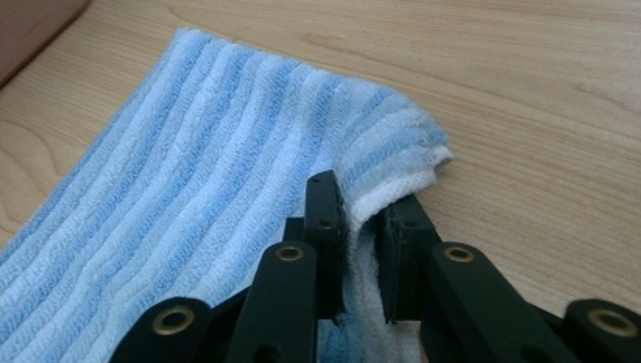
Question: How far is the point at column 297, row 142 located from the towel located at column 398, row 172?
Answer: approx 0.044 metres

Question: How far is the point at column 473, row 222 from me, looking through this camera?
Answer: It's 0.109 metres away.

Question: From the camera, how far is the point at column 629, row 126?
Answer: That's 0.115 metres.

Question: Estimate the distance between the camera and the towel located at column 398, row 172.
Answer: Maybe 0.087 metres.

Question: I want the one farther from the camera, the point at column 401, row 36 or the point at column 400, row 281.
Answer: Probably the point at column 401, row 36.

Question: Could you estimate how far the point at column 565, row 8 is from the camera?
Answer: About 0.145 metres from the camera.

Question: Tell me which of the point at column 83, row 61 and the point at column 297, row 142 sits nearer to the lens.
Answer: The point at column 297, row 142 is closer.

